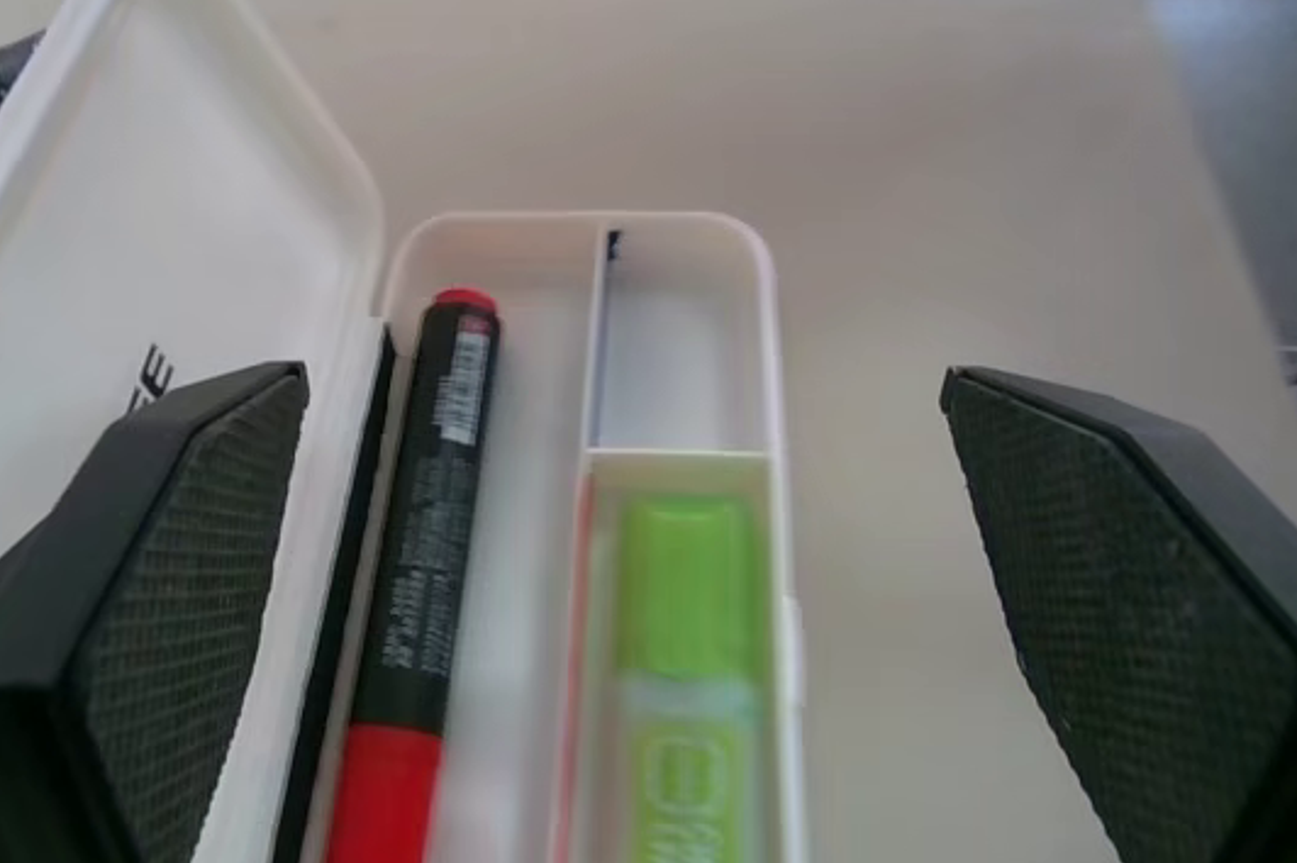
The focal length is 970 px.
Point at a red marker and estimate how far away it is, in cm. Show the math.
Position in the image: (391, 756)
Endpoints: (373, 591), (460, 606)
Apparent span = sqrt((460 - 373)**2 + (606 - 591)**2) = 88 px
True span ~ 1.6 cm
Depth = focal length * true span / apparent span = 970 * 1.6 / 88 = 17.6 cm
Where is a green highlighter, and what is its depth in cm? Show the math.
Position in the image: (691, 583)
Endpoints: (615, 698), (759, 698)
Apparent span = 759 - 615 = 144 px
True span ~ 2.5 cm
Depth = focal length * true span / apparent span = 970 * 2.5 / 144 = 16.8 cm
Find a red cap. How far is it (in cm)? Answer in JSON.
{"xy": [474, 298], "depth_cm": 21.2}
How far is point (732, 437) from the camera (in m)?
0.20
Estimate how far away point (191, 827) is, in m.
0.07
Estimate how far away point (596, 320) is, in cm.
20.4
